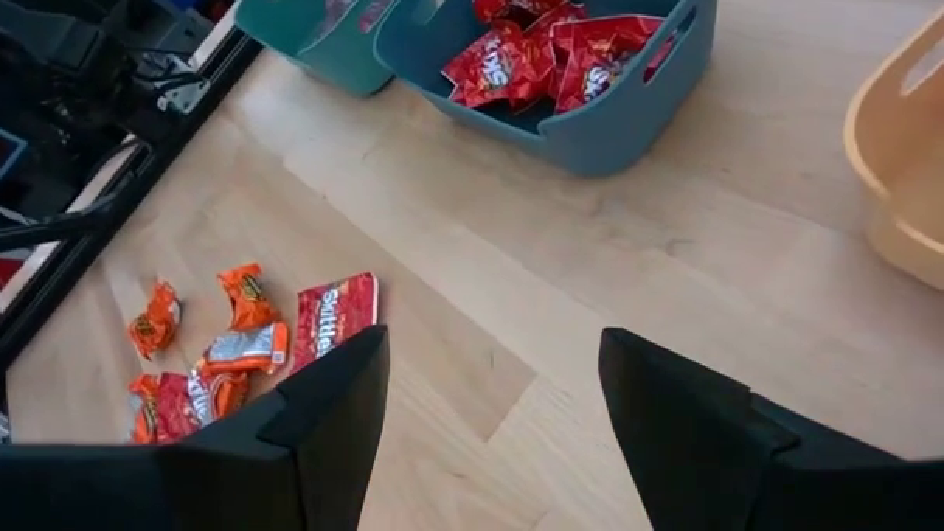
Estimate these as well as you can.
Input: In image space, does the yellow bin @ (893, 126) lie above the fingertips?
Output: Yes.
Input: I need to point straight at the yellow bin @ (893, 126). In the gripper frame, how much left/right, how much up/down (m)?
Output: It's 0.166 meters to the right and 0.034 meters up.
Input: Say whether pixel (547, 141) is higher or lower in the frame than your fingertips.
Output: In the frame, pixel (547, 141) appears higher than the fingertips.
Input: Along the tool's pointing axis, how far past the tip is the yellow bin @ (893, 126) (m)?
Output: 0.109 meters or so.
